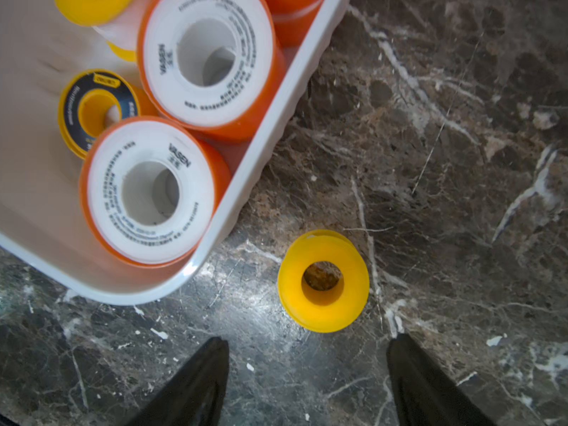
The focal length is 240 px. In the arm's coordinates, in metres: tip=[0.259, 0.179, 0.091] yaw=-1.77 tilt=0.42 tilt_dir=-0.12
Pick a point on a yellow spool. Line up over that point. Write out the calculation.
Yellow spool: pixel (324, 311)
Going straight down, the gripper lands at: (313, 284)
Gap right in the picture ≈ 0.007 m
Gap up in the picture ≈ -0.011 m
Picture right, in the arm's axes = (cos(yaw), sin(yaw)) = (cos(-1.77), sin(-1.77)) = (-0.198, -0.980)
Picture up, in the arm's axes = (-sin(yaw), cos(yaw)) = (0.980, -0.198)
Move = gap right · picture right + gap up · picture up = 0.007 · (-0.198, -0.980) + (-0.011) · (0.980, -0.198) = (-0.012, -0.005) m
New position = tip + move = (0.259, 0.179) + (-0.012, -0.005) = (0.247, 0.174) m
Distance to move = √((-0.012)² + (-0.005)²) = 0.013 m
Lined up before the move (within 0.02 m)? 0.013 < 0.02, so yes
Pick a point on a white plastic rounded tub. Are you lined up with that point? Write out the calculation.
White plastic rounded tub: pixel (28, 50)
Going straight down, the gripper lands at: (313, 284)
Gap right in the picture ≈ -0.168 m
Gap up in the picture ≈ 0.135 m
Picture right, in the arm's axes = (cos(yaw), sin(yaw)) = (cos(-1.77), sin(-1.77)) = (-0.198, -0.980)
Picture up, in the arm's axes = (-sin(yaw), cos(yaw)) = (0.980, -0.198)
Move = gap right · picture right + gap up · picture up = -0.168 · (-0.198, -0.980) + 0.135 · (0.980, -0.198) = (0.166, 0.138) m
New position = tip + move = (0.259, 0.179) + (0.166, 0.138) = (0.425, 0.317) m
Distance to move = √(0.166² + 0.138²) = 0.216 m
Lined up (within 0.02 m)? 0.216 ≥ 0.02, so no
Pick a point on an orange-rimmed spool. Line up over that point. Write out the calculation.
Orange-rimmed spool: pixel (154, 178)
Going straight down, the gripper lands at: (313, 284)
Gap right in the picture ≈ -0.086 m
Gap up in the picture ≈ 0.065 m
Picture right, in the arm's axes = (cos(yaw), sin(yaw)) = (cos(-1.77), sin(-1.77)) = (-0.198, -0.980)
Picture up, in the arm's axes = (-sin(yaw), cos(yaw)) = (0.980, -0.198)
Move = gap right · picture right + gap up · picture up = -0.086 · (-0.198, -0.980) + 0.065 · (0.980, -0.198) = (0.081, 0.071) m
New position = tip + move = (0.259, 0.179) + (0.081, 0.071) = (0.340, 0.250) m
Distance to move = √(0.081² + 0.071²) = 0.108 m
Lined up before the move (within 0.02 m)? 0.108 ≥ 0.02, so no
